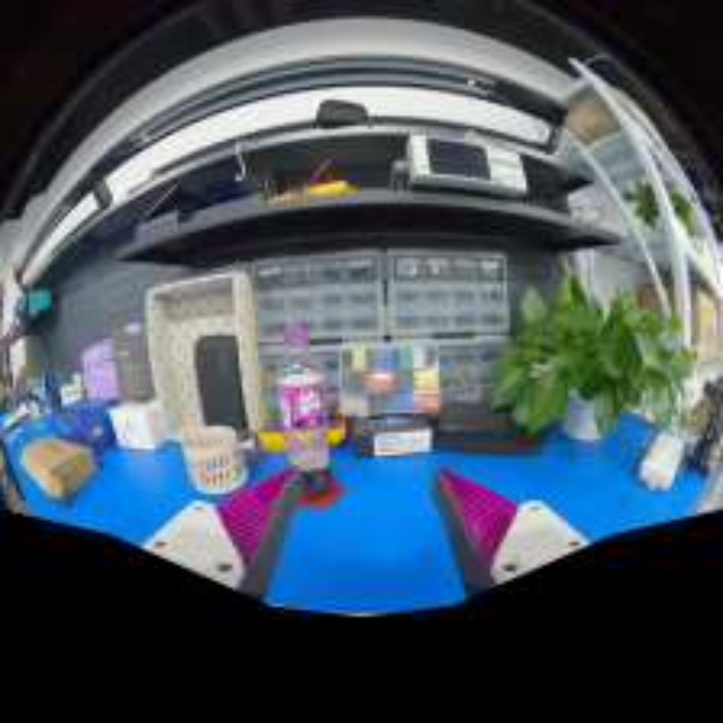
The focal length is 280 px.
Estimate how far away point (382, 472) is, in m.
0.435
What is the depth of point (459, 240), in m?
0.677
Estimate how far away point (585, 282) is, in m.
0.705
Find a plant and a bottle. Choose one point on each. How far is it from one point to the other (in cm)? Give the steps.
Plant: pixel (592, 353), depth ~ 36.8 cm
Bottle: pixel (298, 379), depth ~ 32.5 cm
Difference across the image ~ 47.6 cm
Depth difference = 36.8 - 32.5 = 4.3 cm
Total distance = sqrt(difference across the image**2 + depth difference**2) = sqrt(47.6**2 + 4.3**2) = 47.8 cm
